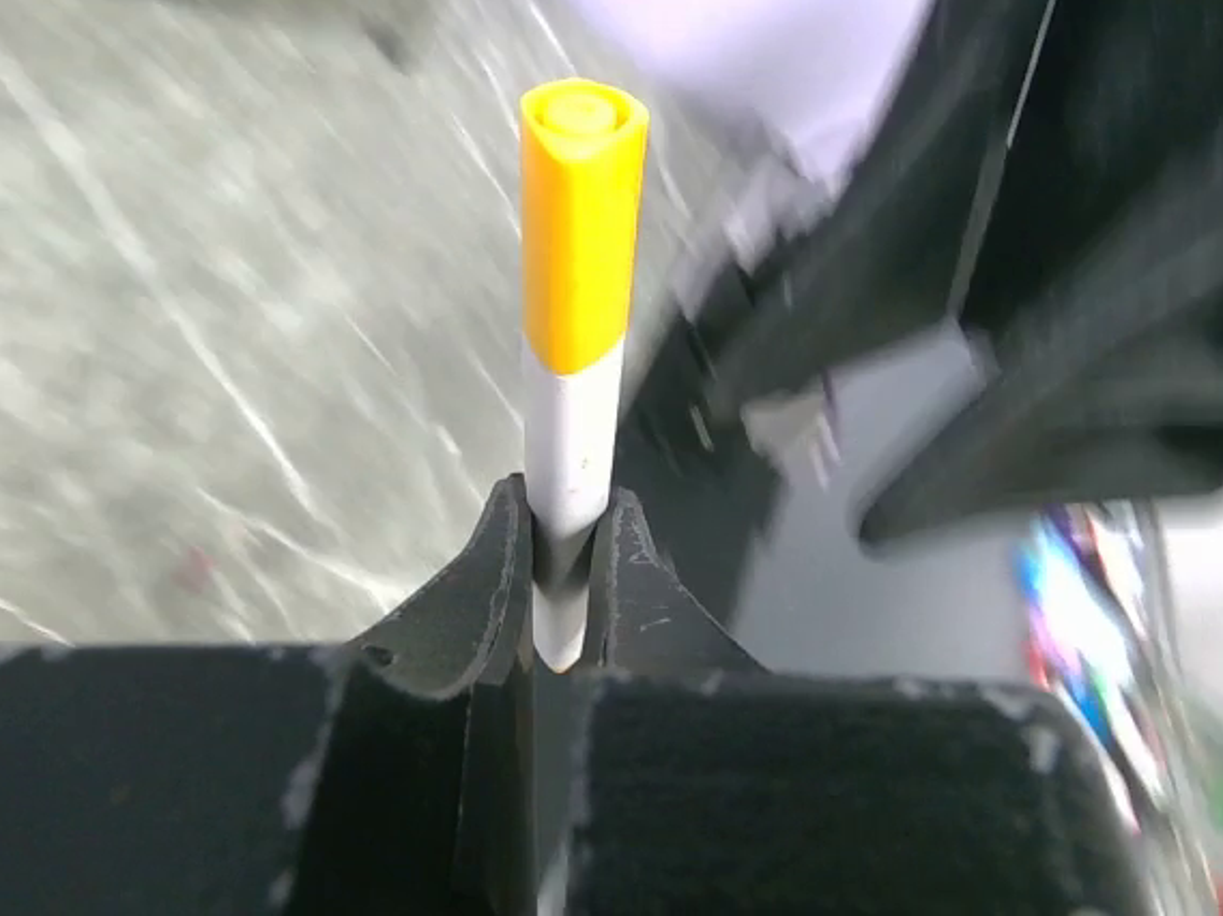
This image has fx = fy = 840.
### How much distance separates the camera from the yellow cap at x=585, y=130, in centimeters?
8.1 centimeters

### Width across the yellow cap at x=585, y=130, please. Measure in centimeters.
1.2 centimeters

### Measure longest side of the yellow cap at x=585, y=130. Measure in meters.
0.032 meters

